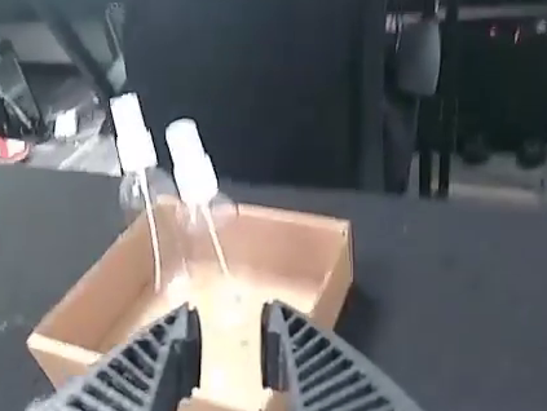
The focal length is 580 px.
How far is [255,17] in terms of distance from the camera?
1.926 feet

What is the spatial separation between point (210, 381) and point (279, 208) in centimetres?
16.4

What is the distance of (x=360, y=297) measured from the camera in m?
0.368

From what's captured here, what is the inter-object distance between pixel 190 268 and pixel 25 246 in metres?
0.157

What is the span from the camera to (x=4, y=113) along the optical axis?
2105mm

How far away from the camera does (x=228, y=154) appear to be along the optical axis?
0.717 metres

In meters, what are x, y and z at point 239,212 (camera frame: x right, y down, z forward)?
(-0.023, 0.005, 0.391)

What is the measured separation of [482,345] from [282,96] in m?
0.394

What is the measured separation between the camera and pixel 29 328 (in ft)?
1.294

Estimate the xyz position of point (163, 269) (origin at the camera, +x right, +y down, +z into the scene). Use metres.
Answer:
(-0.077, 0.045, 0.403)

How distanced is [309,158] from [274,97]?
0.087 m

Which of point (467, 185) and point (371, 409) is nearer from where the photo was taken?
point (371, 409)

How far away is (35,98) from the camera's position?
225.1 centimetres

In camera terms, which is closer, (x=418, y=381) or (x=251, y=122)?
(x=418, y=381)

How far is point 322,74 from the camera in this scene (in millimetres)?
630

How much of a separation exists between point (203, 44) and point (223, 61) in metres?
0.027

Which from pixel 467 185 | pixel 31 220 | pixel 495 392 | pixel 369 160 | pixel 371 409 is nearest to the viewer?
pixel 371 409

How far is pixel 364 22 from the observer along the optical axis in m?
0.589

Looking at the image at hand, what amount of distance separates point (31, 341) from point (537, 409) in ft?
0.897

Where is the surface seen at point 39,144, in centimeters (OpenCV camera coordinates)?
(-81.6, -21.4, 203.7)

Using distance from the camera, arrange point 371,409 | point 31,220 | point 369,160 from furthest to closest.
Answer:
point 369,160
point 31,220
point 371,409

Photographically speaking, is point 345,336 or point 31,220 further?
point 31,220

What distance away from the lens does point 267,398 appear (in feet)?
0.883
